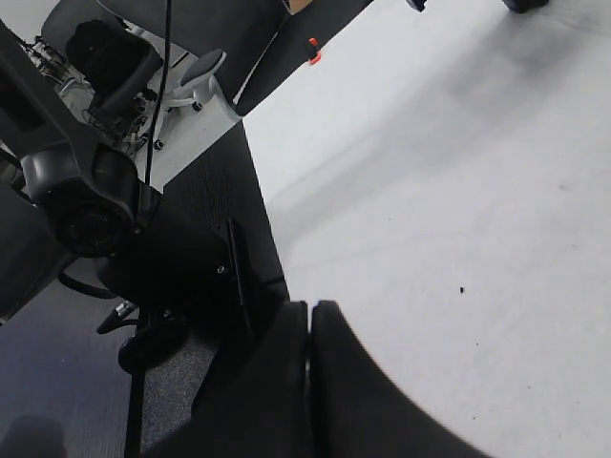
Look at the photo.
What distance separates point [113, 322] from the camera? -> About 480 mm.
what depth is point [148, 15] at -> About 1256 mm.
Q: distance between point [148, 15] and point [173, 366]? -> About 1115 mm.
